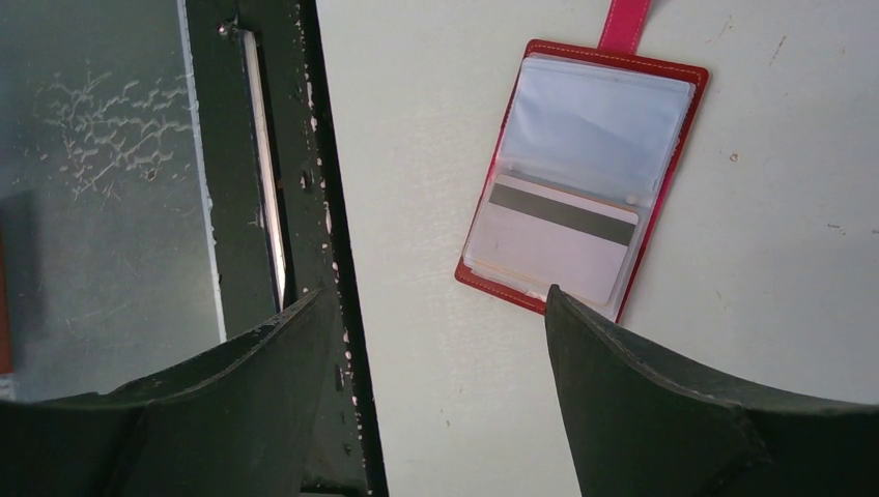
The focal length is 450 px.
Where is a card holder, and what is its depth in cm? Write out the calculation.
Position in the image: (596, 124)
Edge pixels: (537, 311), (620, 55)
Size in the image = √((620 - 537)² + (311 - 55)²) = 269 px
Real size ≈ 15.7 cm
Depth = focal length × real size / size in the image = 450 × 15.7 / 269 = 26.3 cm
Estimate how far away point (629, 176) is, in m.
0.251
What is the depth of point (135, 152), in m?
0.419
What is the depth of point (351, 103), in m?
0.333
